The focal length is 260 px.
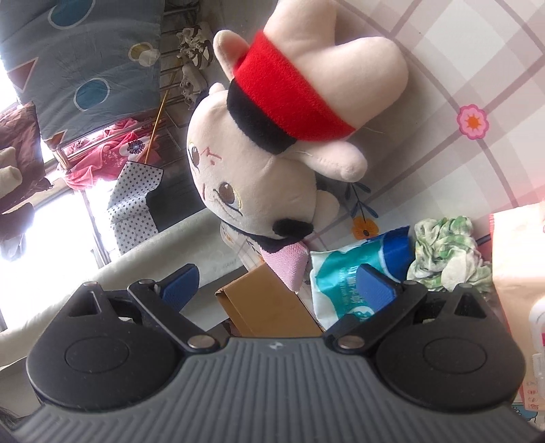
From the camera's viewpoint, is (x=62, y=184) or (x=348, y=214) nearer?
(x=348, y=214)

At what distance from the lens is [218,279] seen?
1.184 meters

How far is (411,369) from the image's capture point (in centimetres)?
4.6

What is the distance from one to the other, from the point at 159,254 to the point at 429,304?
1.174 m

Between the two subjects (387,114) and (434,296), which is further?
(387,114)

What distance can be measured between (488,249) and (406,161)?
8.5 cm

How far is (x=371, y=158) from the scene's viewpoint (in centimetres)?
18.1

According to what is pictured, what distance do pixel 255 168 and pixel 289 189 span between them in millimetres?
28

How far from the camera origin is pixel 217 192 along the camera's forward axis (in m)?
0.198

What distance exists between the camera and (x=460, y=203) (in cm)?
13.4

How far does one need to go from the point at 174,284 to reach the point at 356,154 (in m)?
0.124

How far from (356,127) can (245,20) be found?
0.947 m

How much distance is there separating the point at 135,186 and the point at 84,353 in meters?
1.448

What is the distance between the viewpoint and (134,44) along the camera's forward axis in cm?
90.1

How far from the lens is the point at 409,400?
0.038m

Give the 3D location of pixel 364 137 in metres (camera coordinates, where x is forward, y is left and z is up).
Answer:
(0.176, -0.067, 0.056)

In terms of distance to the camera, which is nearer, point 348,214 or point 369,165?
point 369,165

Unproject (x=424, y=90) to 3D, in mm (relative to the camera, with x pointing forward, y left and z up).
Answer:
(120, -89, 72)

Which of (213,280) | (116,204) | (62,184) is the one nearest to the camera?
(213,280)

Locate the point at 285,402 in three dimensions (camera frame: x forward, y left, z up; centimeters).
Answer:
(4.2, -0.2, -3.9)

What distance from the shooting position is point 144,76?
115.9 cm

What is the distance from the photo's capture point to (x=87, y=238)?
1.732 metres

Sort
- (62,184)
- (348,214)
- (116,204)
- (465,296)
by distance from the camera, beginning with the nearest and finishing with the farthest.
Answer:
(465,296) → (348,214) → (116,204) → (62,184)
